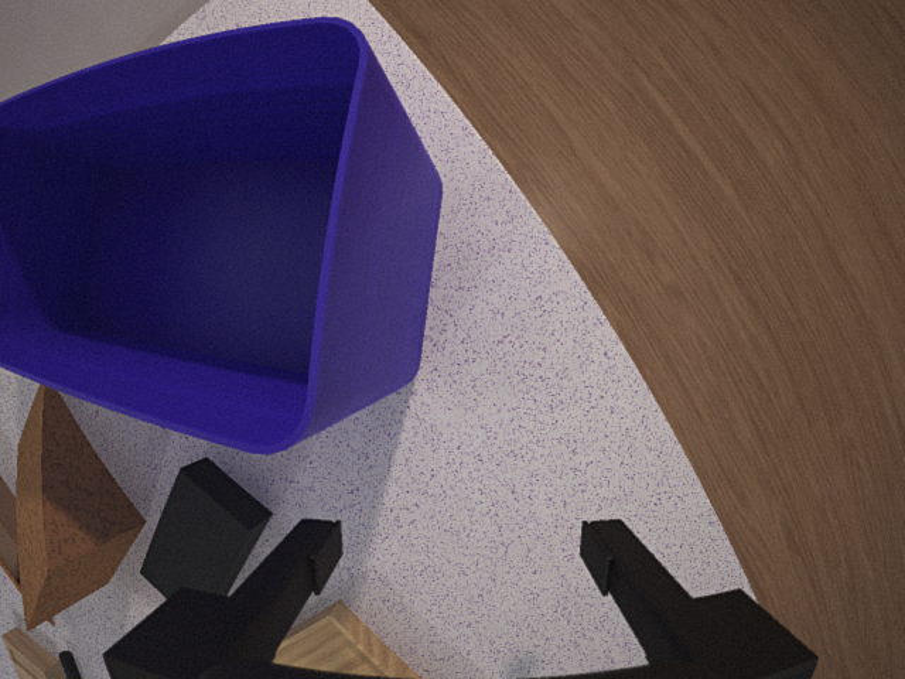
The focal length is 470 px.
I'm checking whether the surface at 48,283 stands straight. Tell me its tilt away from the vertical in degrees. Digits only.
0
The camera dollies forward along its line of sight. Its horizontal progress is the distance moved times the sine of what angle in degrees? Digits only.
8
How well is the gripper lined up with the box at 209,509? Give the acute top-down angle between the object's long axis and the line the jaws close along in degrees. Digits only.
56
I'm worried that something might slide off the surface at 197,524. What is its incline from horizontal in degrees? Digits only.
0
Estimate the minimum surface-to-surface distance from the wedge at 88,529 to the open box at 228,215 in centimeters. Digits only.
7.3
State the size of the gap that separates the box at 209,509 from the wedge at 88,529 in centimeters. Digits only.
2.5
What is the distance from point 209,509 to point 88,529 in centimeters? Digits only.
10.5
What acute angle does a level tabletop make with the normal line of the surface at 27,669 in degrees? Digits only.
88
